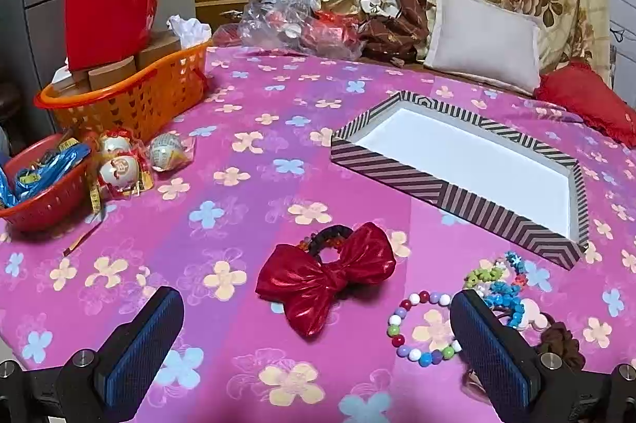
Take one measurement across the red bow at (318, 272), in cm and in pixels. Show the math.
Real span: about 9.7 cm
Edge pixels: (281, 302), (376, 226)
Span in the image = sqrt((376 - 281)^2 + (302 - 226)^2) = 122 px
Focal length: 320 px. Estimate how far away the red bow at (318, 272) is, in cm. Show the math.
Distance = focal length * real span / span in the image = 320 * 9.7 / 122 = 25.4 cm
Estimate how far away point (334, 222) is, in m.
0.327
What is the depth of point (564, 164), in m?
0.400
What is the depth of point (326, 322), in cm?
24.0
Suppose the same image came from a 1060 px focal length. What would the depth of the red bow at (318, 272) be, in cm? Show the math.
Distance = focal length * real span / span in the image = 1060 * 9.7 / 122 = 84.3 cm
